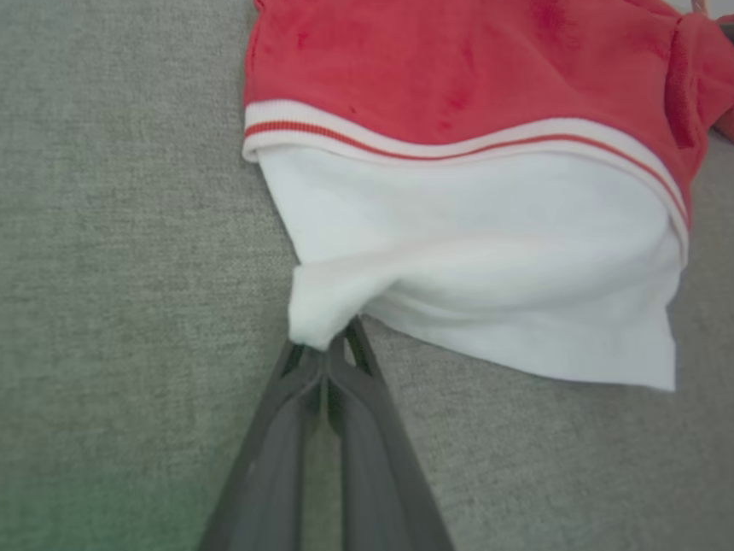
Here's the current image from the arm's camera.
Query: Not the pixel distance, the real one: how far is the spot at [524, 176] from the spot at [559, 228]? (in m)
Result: Just about 0.017 metres.
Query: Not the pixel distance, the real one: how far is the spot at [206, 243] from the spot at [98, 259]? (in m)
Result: Just about 0.024 metres.
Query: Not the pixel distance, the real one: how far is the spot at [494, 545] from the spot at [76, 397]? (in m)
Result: Just about 0.096 metres.
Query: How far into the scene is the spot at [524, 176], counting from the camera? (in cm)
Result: The depth is 11.8 centimetres.
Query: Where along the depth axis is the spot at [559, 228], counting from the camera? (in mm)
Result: Roughly 114 millimetres from the viewpoint.
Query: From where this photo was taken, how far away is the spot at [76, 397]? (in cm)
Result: Looks like 7.6 centimetres.
